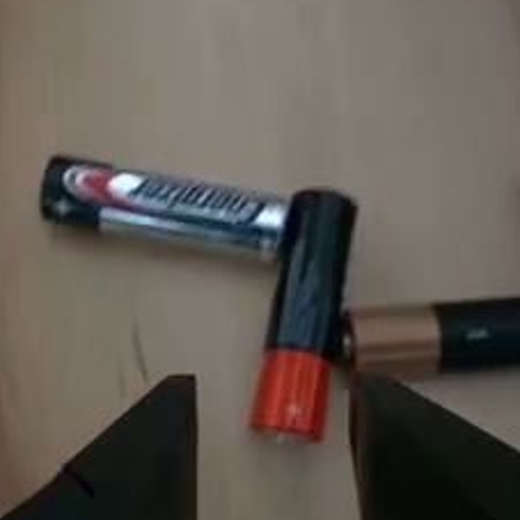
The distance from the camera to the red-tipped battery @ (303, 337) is 14.1cm.
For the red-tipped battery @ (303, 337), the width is 1.3cm.
